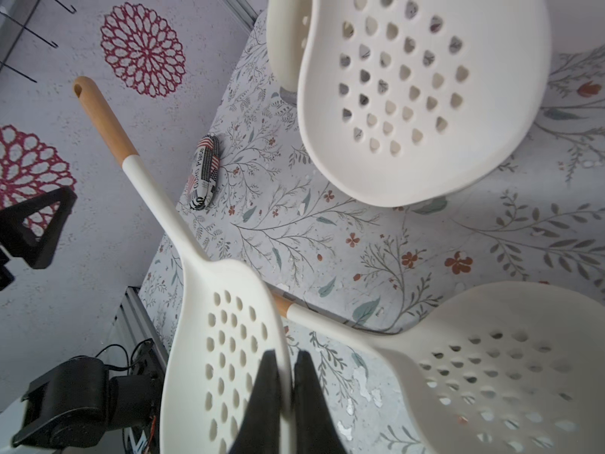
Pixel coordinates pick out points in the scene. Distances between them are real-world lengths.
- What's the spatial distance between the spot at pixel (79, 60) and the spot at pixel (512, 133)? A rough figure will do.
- 69 centimeters or so.
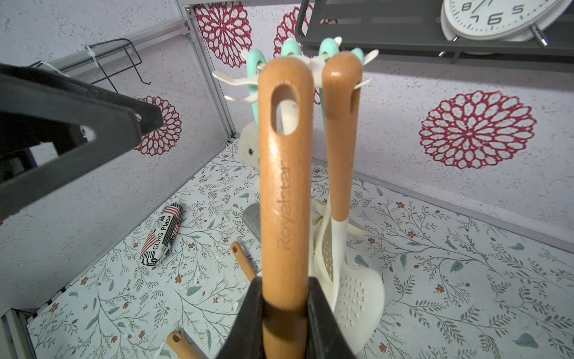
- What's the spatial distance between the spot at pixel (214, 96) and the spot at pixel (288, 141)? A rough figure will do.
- 77 centimeters or so.
